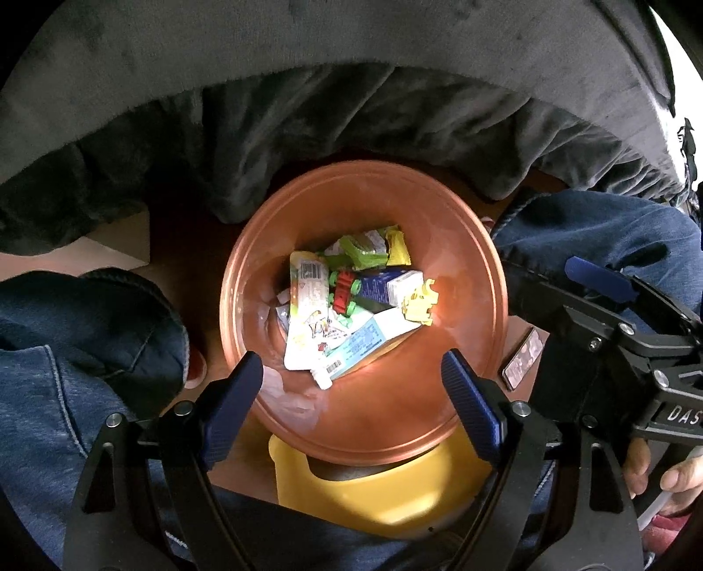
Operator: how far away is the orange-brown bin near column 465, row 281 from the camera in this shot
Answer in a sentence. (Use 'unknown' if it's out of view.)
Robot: In this image, the depth of the orange-brown bin near column 465, row 281 is roughly 262 millimetres.
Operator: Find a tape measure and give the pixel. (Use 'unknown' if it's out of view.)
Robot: unknown
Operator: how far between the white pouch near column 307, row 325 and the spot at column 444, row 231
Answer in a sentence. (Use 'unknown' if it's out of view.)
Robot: The direct distance between the white pouch near column 307, row 325 and the spot at column 444, row 231 works out to 179 millimetres.
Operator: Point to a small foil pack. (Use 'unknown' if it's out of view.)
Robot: column 522, row 358
